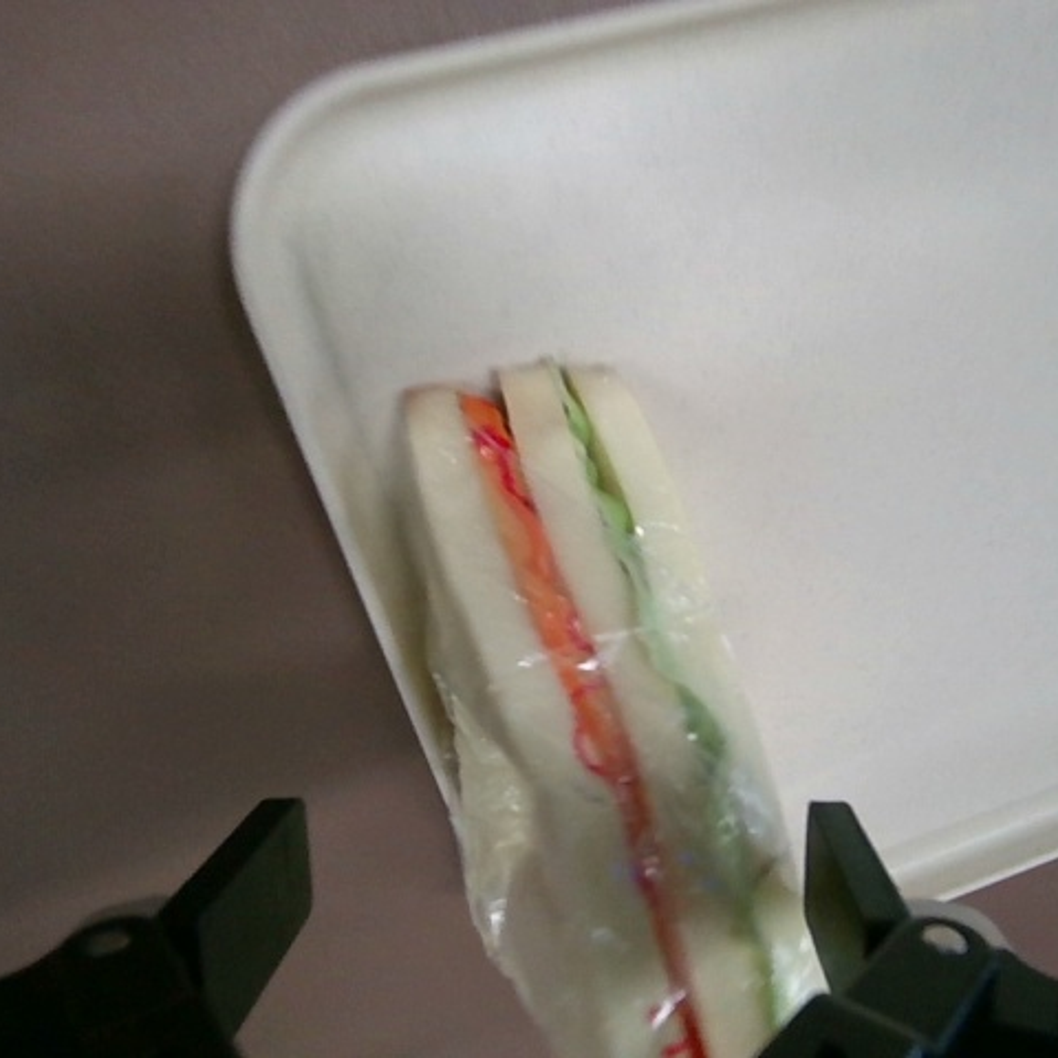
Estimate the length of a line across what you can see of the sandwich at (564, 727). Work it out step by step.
Actual size ≈ 5.7 cm
Edges: (453, 754), (736, 686)
Apparent size = √((736 − 453)² + (754 − 686)²) = 291 px
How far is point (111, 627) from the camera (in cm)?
19.1
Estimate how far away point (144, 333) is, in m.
0.169
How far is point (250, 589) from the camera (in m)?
0.195
